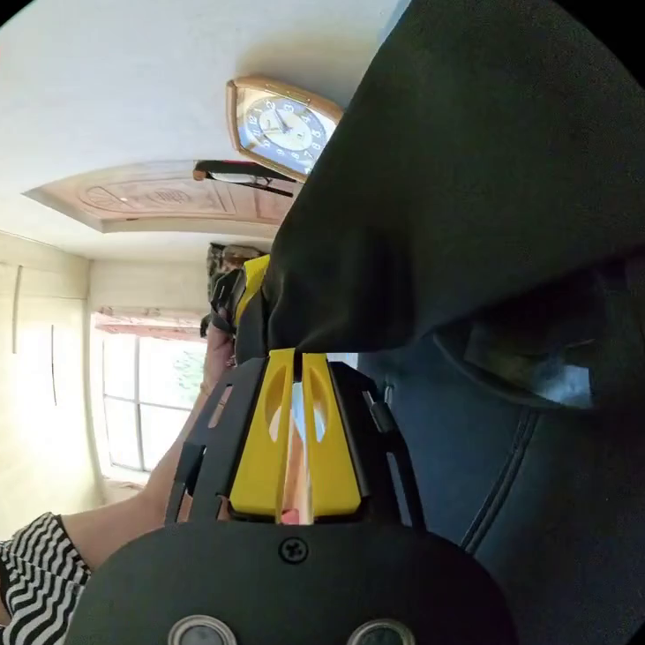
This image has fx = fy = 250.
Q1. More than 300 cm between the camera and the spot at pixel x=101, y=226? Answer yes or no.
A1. No

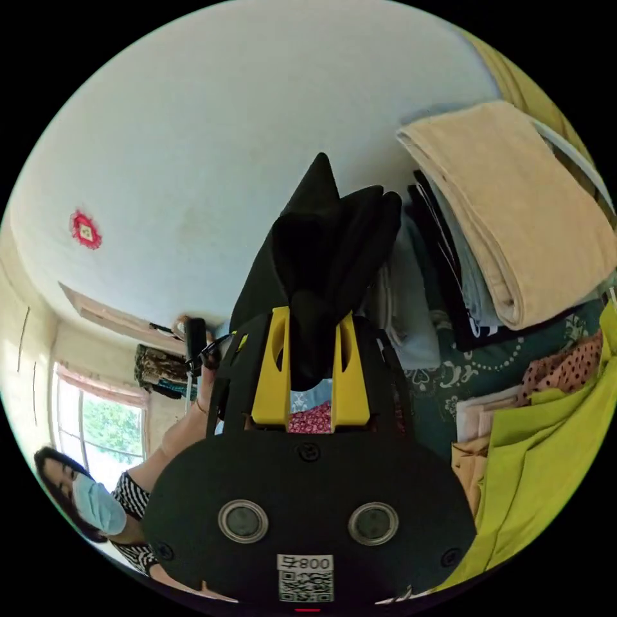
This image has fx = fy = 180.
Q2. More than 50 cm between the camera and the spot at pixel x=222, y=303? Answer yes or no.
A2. Yes

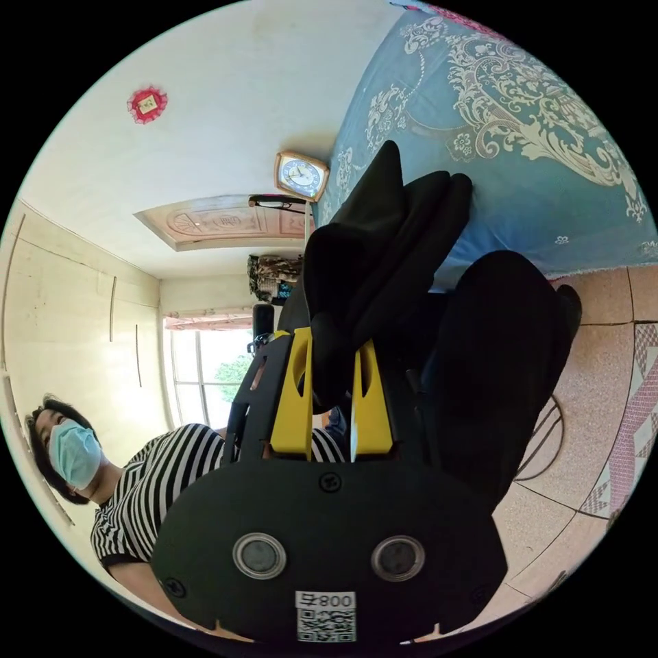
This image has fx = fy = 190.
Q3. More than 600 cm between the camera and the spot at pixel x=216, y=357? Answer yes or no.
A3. No

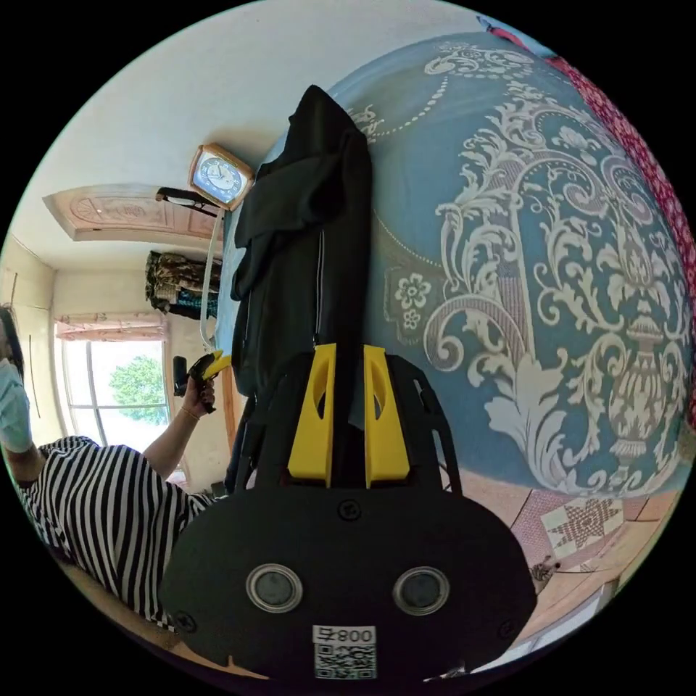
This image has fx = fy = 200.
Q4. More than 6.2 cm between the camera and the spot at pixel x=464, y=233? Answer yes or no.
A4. Yes

